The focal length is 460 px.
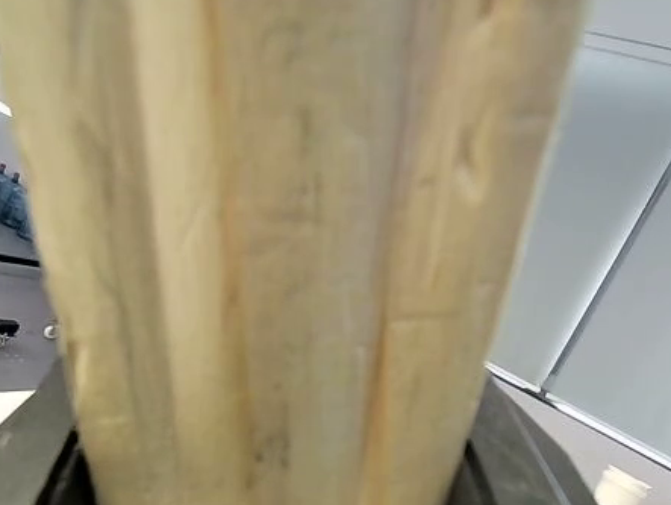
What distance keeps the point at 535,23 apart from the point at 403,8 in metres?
0.013

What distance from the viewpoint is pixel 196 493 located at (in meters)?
0.056

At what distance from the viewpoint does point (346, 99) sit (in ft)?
0.145

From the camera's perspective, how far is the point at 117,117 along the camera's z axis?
0.042 m

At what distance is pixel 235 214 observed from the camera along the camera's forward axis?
46 millimetres

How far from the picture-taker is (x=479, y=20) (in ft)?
0.147

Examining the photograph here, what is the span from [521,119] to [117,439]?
0.188ft

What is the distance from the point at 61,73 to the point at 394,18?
0.031 meters

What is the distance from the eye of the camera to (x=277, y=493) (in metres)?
0.057

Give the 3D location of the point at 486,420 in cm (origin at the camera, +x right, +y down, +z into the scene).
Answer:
(2.0, 2.3, 6.3)

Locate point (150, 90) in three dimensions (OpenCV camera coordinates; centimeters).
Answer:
(-1.7, -1.5, 4.2)

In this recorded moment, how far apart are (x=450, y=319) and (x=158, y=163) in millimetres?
36

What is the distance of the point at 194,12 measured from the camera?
0.041 meters

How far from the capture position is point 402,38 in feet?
0.144

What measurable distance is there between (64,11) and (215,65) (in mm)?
14

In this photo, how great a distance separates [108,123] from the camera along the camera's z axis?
4.3 centimetres

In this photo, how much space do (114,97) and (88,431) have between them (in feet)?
0.128

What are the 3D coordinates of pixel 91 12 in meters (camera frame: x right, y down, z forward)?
(-0.022, -0.022, 0.040)
